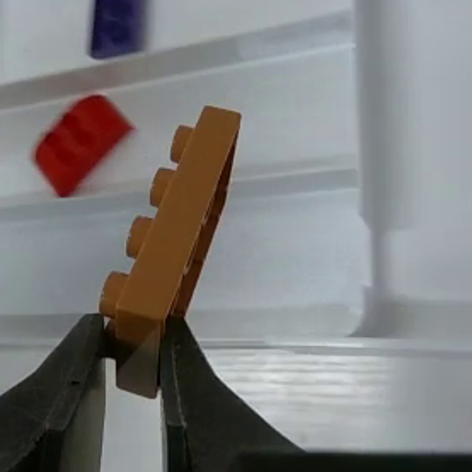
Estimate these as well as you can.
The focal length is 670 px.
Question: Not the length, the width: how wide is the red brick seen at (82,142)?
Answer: 4 centimeters

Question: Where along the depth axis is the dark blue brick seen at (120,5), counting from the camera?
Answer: 41 centimeters

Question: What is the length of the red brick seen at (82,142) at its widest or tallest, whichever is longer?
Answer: 6 centimeters

